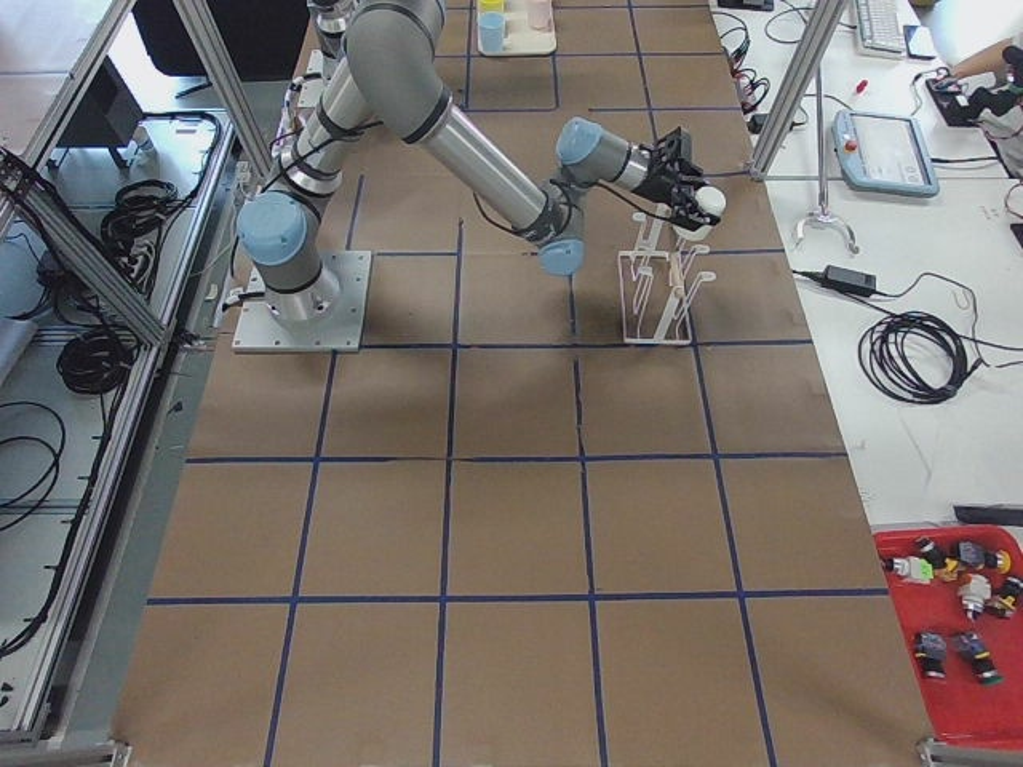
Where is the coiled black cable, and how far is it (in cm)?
(913, 357), 123.9 cm
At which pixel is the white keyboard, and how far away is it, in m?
(881, 34), 1.765 m
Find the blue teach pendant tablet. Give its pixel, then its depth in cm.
(886, 154), 152.3 cm
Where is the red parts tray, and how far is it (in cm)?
(956, 588), 100.2 cm
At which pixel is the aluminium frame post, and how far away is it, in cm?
(817, 34), 110.5 cm
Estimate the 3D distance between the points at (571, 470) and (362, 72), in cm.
69.9
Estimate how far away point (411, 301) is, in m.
1.239
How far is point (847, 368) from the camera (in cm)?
123.5
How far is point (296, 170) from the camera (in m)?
1.061
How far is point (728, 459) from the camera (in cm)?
105.8
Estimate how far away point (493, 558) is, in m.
0.977
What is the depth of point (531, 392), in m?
1.130
